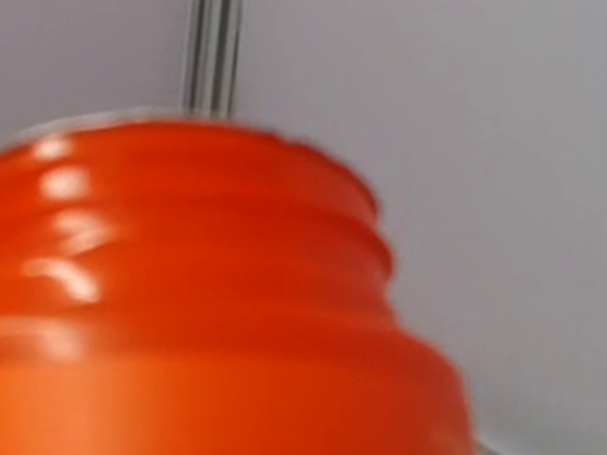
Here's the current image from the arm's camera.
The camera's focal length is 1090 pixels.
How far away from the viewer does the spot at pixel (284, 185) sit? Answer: Relative to the camera, the spot at pixel (284, 185) sits at a depth of 8.4 centimeters.
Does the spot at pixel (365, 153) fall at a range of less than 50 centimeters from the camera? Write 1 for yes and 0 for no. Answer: 0
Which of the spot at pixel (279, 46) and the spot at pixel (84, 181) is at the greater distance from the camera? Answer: Of the spot at pixel (279, 46) and the spot at pixel (84, 181), the one farther from the camera is the spot at pixel (279, 46).
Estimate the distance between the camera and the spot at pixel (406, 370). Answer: The distance from the camera to the spot at pixel (406, 370) is 7.9 centimeters.
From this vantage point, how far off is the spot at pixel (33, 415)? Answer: In camera coordinates, the spot at pixel (33, 415) has a depth of 6.8 centimeters.
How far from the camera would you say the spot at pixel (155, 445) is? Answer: From where the picture was taken, the spot at pixel (155, 445) is about 6.6 centimeters away.
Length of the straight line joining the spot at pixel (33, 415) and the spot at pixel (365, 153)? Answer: Measured point to point, the spot at pixel (33, 415) and the spot at pixel (365, 153) are 76.1 centimeters apart.
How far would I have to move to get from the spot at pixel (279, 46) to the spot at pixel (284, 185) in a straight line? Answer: The spot at pixel (284, 185) lies at a distance from the spot at pixel (279, 46) of about 81.7 centimeters.
